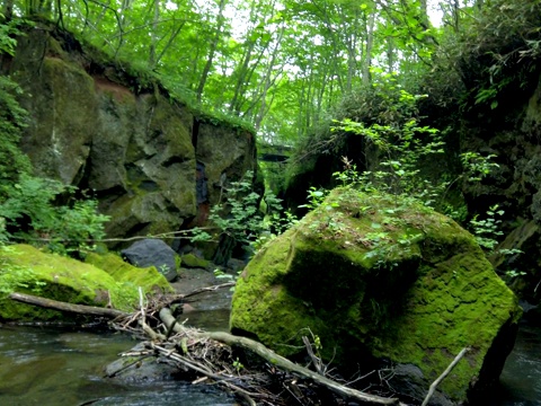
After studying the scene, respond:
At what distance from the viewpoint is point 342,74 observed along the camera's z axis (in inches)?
941

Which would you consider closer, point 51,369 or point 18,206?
point 51,369

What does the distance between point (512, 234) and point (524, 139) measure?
1933mm

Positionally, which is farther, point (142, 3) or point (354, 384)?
point (142, 3)

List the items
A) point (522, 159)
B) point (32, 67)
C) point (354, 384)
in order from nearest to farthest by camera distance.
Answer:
point (354, 384), point (522, 159), point (32, 67)

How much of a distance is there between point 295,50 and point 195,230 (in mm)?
13885

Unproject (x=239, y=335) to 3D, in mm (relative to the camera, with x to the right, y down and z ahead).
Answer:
(-313, 1352, 4388)

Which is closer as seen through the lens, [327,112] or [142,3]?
[327,112]

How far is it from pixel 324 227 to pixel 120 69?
11438mm

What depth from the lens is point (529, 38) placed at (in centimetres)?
734

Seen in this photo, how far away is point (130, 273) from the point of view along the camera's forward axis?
29.4ft

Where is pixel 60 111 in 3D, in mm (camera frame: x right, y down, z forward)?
(-5428, -2377, 11320)

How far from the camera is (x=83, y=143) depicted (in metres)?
11.9

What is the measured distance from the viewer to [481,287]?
4.32 m

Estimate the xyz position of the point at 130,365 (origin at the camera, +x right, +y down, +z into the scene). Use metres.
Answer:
(-1.52, 1.77, 4.71)

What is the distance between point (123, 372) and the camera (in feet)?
15.3

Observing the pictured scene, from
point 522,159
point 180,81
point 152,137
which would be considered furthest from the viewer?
point 180,81

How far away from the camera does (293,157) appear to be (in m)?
16.9

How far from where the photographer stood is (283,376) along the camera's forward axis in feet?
12.7

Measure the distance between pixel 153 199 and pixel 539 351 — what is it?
11.1m

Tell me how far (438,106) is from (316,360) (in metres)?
8.95

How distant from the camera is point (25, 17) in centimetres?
1093

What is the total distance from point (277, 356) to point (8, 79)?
8.47m
